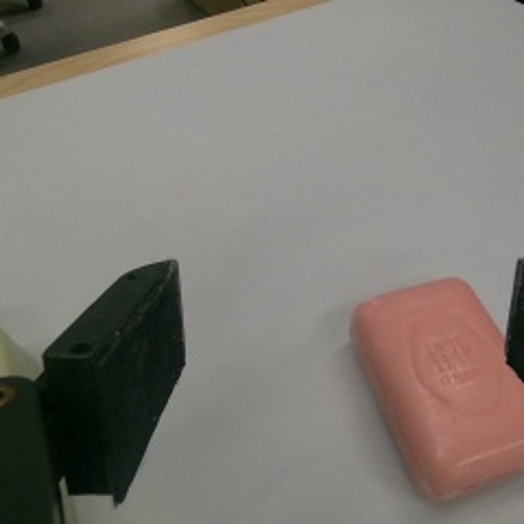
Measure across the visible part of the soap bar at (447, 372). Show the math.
Real size: about 7.5 cm
Edges: (409, 288), (497, 481)
Size in the image = sqrt((497 - 409)^2 + (481 - 288)^2) = 212 px
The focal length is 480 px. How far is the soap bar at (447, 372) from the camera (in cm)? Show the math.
Distance from the camera = focal length * real size / size in the image = 480 * 7.5 / 212 = 17.0 cm
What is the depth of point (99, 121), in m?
0.315
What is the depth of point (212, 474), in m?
0.174
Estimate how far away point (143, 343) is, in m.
0.079
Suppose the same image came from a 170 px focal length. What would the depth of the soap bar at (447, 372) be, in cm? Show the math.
Distance from the camera = focal length * real size / size in the image = 170 * 7.5 / 212 = 6.0 cm
